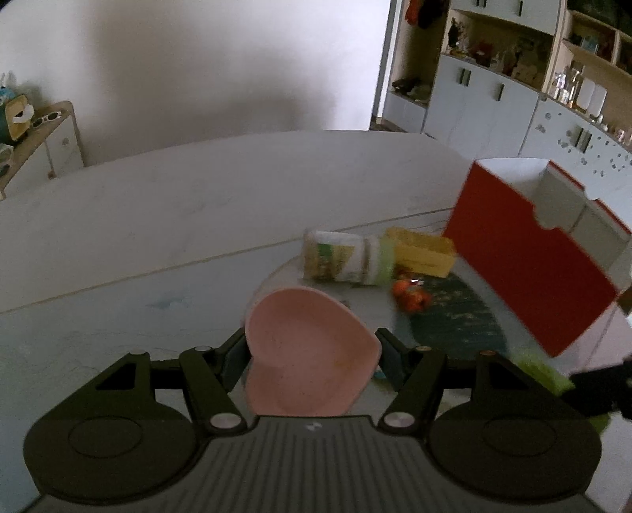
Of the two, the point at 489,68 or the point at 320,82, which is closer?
the point at 320,82

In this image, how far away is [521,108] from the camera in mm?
1365

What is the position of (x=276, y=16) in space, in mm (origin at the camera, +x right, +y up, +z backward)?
(-112, 820, -714)

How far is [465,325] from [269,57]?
99.1cm

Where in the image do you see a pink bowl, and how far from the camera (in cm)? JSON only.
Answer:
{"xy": [308, 352], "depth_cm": 12.0}

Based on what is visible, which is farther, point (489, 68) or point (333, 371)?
point (489, 68)

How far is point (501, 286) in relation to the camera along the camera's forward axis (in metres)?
0.27

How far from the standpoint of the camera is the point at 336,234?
25.2 cm

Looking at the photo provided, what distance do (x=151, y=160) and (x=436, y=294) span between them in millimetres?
477

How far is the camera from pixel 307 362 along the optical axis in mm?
118

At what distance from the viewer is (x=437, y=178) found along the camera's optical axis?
449 millimetres

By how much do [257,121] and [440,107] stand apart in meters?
1.83

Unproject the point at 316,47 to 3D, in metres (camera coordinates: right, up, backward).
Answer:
(0.022, 0.763, -0.833)

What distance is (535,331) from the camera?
0.781 feet

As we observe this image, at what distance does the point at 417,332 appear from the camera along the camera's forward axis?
240mm

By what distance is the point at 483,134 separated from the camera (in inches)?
68.37

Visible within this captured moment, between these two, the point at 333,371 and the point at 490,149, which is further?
the point at 490,149

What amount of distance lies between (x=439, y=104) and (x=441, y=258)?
2.38 metres

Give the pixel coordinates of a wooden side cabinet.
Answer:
[47, 145]
